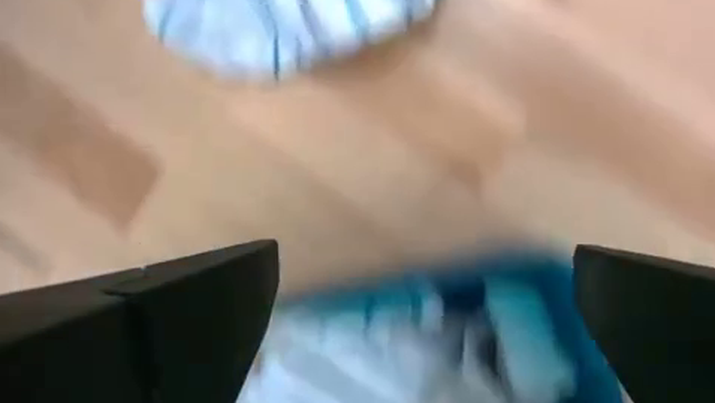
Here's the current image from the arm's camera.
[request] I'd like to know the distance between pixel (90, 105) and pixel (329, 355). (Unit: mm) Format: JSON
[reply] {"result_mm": 195}
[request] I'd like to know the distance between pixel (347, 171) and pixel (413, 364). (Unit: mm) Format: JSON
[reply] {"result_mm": 101}
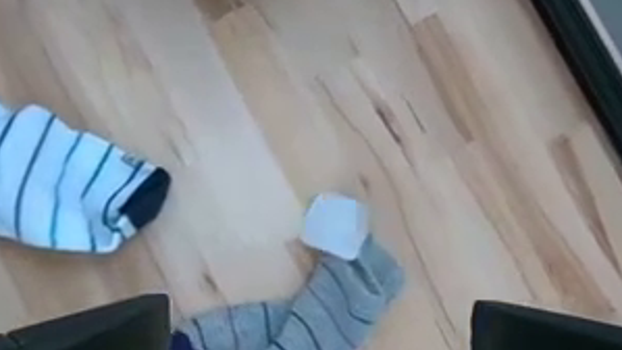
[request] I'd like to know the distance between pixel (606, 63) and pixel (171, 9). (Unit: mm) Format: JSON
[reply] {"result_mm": 309}
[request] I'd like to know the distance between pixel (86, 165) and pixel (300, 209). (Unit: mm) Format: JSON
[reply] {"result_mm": 135}
